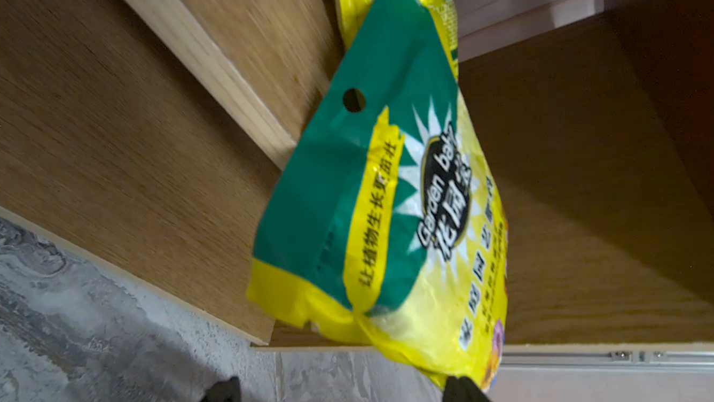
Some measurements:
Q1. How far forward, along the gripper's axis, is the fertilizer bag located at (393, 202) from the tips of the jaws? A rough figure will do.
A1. 0.03 m

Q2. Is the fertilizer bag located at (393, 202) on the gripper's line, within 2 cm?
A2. No

